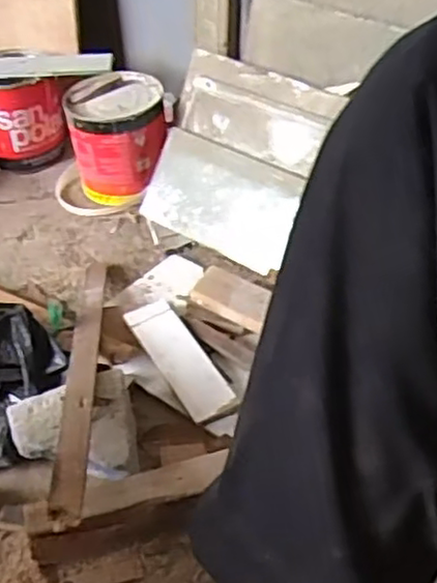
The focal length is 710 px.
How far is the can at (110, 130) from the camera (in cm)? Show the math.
Edges: (117, 70), (117, 207)
Real size: about 21.8 cm
Size in the image = 207 - 70 = 137 px
Distance from the camera = focal length * real size / size in the image = 710 * 21.8 / 137 = 113.0 cm
